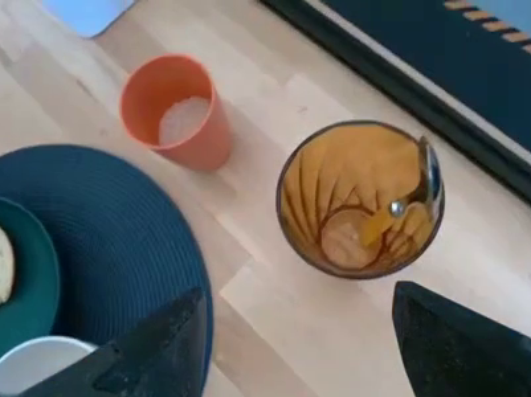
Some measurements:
Which side of the fingers is the small orange cup on, and how far over (m)? Reply in plain English.
Answer:
The lateral move that lines the hand up with the small orange cup is 0.084 meters left.
I need the approach-axis distance from the fingertips to the small orange cup. I need it in m. Reply in plain English.
Answer:
The fingertips would draw even with the small orange cup after a forward move of 0.298 meters.
